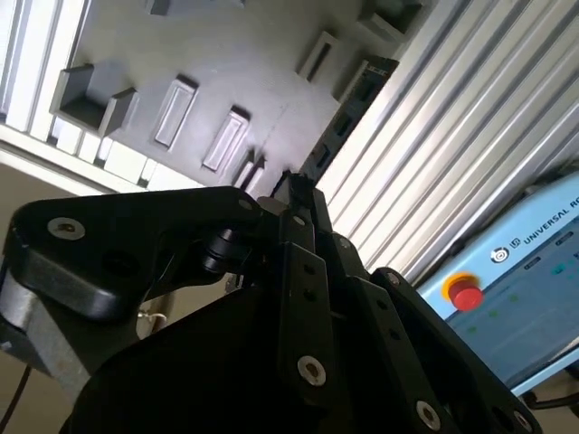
Tell me if the red button near [465, 294] would slide into a 1 centimetre opening without touching the sides. Write 1 for yes and 0 for no.
Answer:
0
Give the depth of the red button near [465, 294] relative to the camera. Roughly is fine.
Answer:
about 34 centimetres
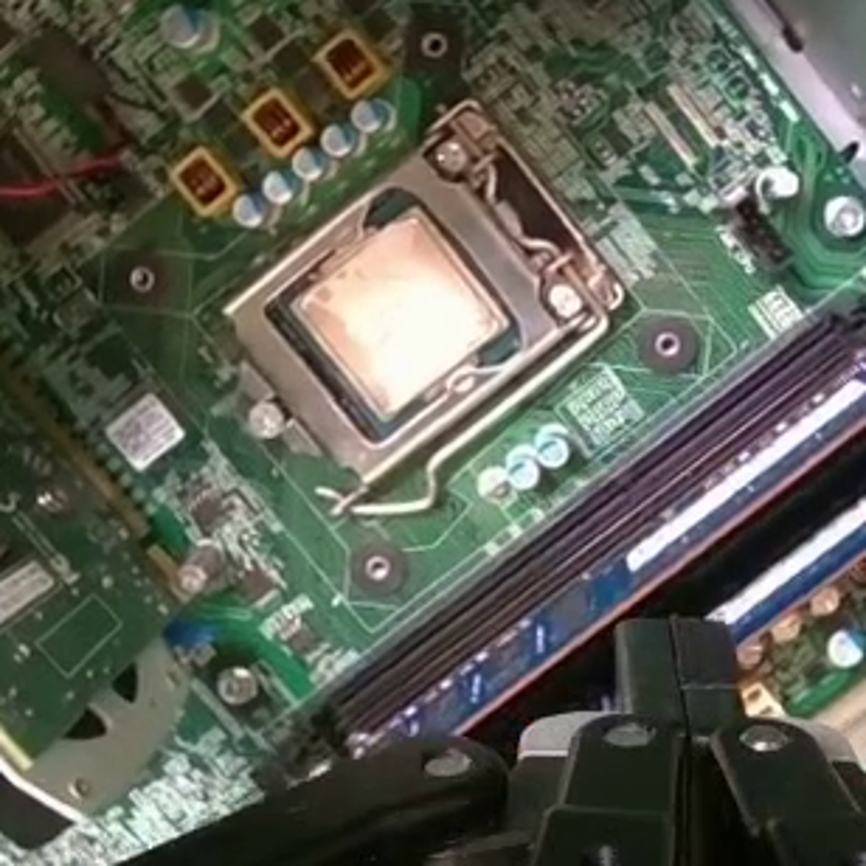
Tell me if the processor socket near [451, 288] would slide into a 3 centimetres opening without touching the sides. Write 1 for yes and 0 for no.
Answer:
0
Give the depth of the motherboard near [262, 302] relative to the camera. Roughly is fine.
Answer:
about 22 centimetres
